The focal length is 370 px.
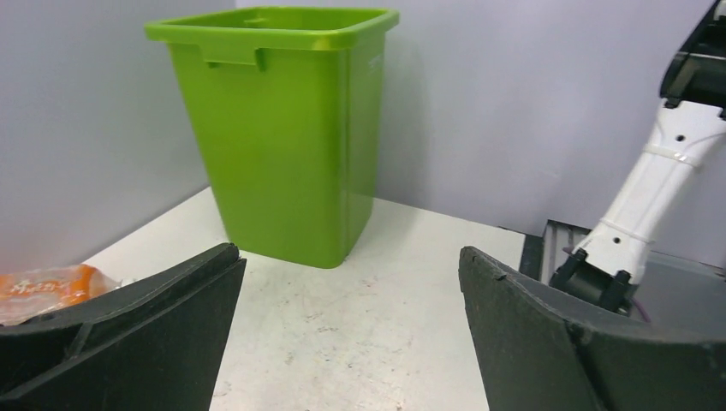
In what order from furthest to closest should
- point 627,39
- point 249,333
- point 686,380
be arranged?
point 627,39
point 249,333
point 686,380

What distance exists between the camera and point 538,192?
742 millimetres

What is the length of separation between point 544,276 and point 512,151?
0.247 metres

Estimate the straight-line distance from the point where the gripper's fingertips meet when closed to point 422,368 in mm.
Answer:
393

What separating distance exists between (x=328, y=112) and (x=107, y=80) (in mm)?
429

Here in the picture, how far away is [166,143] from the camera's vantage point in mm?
760

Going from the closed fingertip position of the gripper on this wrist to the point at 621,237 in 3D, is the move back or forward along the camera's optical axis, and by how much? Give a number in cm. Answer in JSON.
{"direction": "forward", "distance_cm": 25.3}

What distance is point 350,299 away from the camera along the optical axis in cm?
58.4

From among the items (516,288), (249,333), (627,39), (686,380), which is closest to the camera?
(686,380)

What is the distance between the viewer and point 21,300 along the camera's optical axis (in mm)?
491

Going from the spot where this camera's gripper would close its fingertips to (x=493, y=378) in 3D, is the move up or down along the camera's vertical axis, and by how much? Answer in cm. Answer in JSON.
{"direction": "down", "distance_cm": 3.3}

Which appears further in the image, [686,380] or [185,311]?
[185,311]

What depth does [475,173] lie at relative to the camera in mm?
778

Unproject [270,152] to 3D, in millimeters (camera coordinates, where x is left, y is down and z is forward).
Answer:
(130, -82, 529)

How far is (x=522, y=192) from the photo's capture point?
75.5cm

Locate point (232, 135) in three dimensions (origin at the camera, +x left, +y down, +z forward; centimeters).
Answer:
(18.6, -10.7, 53.4)

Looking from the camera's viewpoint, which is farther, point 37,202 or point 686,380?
point 37,202

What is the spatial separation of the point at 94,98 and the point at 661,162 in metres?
0.808

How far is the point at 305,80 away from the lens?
1.473 feet

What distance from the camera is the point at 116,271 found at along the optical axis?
63.2 cm

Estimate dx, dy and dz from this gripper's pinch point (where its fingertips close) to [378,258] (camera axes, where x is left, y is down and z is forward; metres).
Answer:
(-0.037, 0.069, 0.517)

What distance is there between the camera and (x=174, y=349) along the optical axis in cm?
9.7

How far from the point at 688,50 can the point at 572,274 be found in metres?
0.255

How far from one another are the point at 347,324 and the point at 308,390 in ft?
0.364

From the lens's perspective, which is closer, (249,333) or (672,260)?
(249,333)

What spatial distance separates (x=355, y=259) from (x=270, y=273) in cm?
14.9

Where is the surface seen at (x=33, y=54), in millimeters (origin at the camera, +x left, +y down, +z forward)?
(470, -224, 526)
